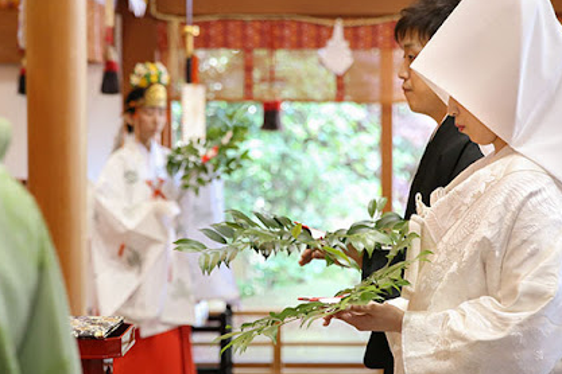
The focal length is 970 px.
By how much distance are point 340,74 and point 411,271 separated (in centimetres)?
410

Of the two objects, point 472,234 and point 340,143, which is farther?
point 340,143

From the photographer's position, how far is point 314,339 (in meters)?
6.26

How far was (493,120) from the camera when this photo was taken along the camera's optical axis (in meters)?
1.86

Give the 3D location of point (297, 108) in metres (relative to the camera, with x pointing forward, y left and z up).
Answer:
(6.22, -0.10, 0.51)

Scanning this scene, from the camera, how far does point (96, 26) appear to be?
5.18 m

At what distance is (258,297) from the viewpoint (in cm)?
626

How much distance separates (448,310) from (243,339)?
1.28ft

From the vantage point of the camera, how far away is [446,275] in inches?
72.3

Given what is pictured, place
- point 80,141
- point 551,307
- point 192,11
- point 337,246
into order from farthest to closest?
point 192,11 > point 80,141 > point 337,246 > point 551,307

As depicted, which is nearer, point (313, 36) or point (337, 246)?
point (337, 246)

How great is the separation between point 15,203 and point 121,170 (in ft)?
13.1

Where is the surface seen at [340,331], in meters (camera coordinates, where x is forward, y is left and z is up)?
(6.27, -0.38, -0.94)

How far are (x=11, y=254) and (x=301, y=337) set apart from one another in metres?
5.54

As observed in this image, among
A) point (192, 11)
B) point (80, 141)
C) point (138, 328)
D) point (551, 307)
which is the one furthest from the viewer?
point (192, 11)

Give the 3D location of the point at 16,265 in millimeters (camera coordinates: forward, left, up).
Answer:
(844, 231, -69)

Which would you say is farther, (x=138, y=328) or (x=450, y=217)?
(x=138, y=328)

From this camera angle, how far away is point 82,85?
152 inches

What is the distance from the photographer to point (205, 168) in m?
4.88

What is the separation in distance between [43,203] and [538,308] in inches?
99.0

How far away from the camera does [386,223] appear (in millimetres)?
2032

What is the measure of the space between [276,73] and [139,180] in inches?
60.9

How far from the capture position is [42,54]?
374 centimetres
